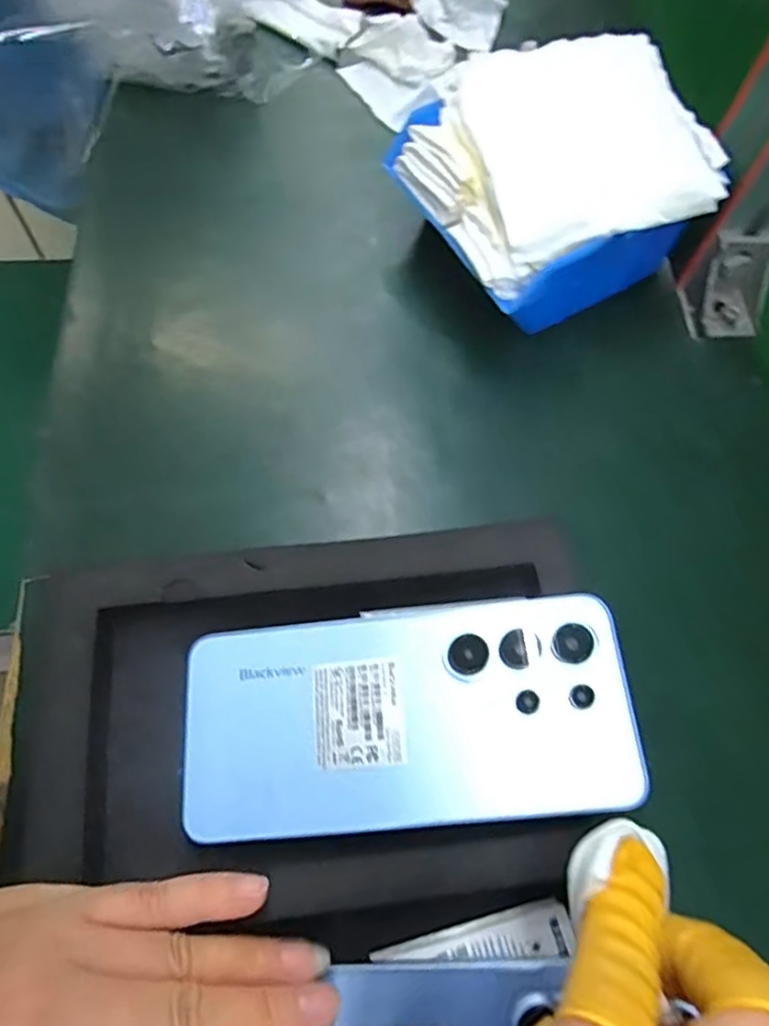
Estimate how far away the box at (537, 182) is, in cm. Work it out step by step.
Edges: (436, 229), (658, 48)
Physical size ≈ 15.5 cm
Size in the image = √((658 − 436)² + (229 − 48)²) = 286 px
Focal length ≈ 630 px
Depth = focal length × physical size ÷ size in the image = 630 × 15.5 ÷ 286 = 34.1 cm
